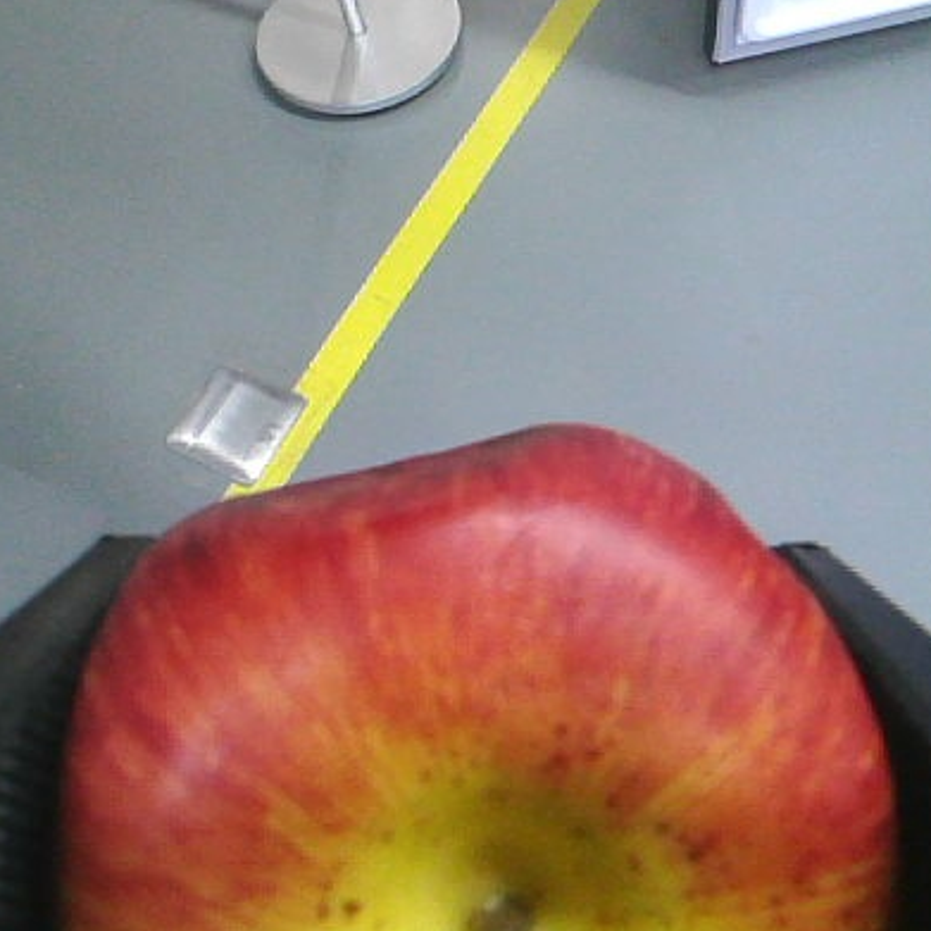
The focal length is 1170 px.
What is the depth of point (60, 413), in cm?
132.8
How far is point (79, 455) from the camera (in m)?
1.293
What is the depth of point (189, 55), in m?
1.630
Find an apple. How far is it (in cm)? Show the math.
Position in the image: (501, 689)
Edge pixels: (82, 683), (860, 683)
Size in the image = 860 - 82 = 778 px
Real size ~ 6.2 cm
Distance from the camera = focal length * real size / size in the image = 1170 * 6.2 / 778 = 9.3 cm
